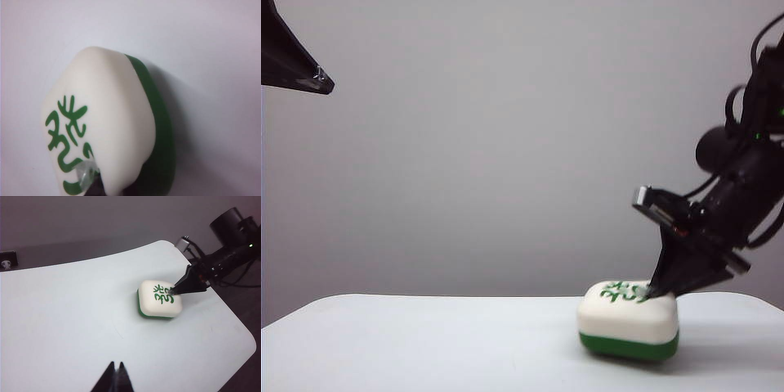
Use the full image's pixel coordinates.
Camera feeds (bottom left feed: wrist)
- the foam mahjong at pixel (159,299) horizontal side vs hand: right
- fingertips to the foam mahjong at pixel (159,299) along approach axis (cm): 30.4
